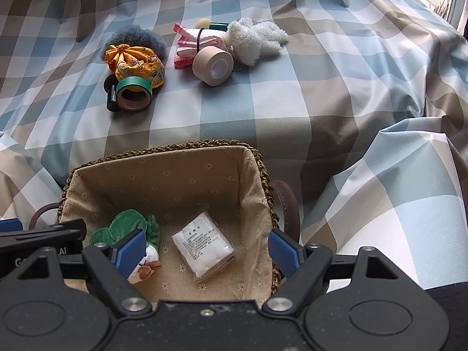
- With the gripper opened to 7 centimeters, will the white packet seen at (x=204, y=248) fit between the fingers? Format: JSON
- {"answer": true}
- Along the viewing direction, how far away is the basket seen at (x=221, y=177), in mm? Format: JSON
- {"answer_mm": 283}
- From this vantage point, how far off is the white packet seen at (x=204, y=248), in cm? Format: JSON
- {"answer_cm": 26.5}
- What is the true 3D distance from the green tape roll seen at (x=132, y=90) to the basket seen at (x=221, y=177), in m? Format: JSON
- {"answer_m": 0.162}
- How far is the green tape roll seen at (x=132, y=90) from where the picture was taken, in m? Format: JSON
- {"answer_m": 0.304}
